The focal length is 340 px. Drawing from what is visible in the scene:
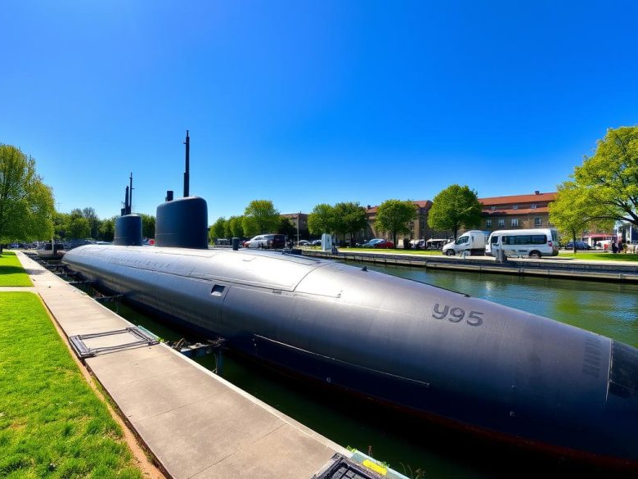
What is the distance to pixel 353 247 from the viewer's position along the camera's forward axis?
204ft

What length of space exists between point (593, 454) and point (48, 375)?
694 cm

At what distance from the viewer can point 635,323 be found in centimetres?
1147

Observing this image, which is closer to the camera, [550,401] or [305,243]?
[550,401]

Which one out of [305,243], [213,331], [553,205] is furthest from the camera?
[305,243]

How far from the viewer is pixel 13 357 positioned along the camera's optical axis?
18.6 feet

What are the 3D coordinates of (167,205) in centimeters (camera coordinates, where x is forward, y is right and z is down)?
(1321, -597, -134)

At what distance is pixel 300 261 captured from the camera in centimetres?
717

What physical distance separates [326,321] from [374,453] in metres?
1.82

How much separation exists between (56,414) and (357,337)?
3.81 meters

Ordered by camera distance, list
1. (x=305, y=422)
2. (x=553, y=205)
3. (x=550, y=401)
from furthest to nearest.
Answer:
1. (x=553, y=205)
2. (x=305, y=422)
3. (x=550, y=401)

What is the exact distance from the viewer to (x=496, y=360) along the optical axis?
4.03 m

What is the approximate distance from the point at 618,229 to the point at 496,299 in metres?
86.8

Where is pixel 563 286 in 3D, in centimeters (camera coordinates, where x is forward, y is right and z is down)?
(1978, 1371, 264)

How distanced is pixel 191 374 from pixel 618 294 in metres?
20.0

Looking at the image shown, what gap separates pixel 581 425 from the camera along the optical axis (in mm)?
3501

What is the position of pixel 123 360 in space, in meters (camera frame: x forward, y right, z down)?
(5.61, -3.29, 2.03)

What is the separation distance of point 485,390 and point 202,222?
11.0 m

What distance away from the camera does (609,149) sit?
30.3m

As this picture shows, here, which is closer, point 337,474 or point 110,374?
point 337,474

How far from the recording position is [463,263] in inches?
1059

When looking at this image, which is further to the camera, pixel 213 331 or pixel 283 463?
pixel 213 331

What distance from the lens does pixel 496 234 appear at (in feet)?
109
